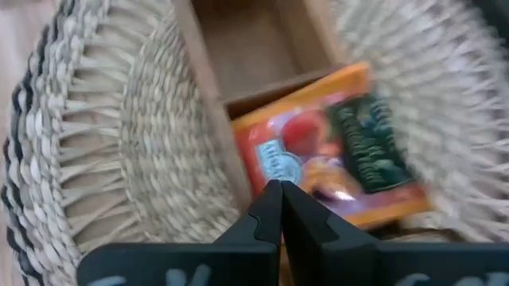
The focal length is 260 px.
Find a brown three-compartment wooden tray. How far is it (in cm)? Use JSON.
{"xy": [262, 42], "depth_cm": 18.1}
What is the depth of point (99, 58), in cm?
17.3
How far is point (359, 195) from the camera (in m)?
0.11
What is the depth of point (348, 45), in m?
0.20
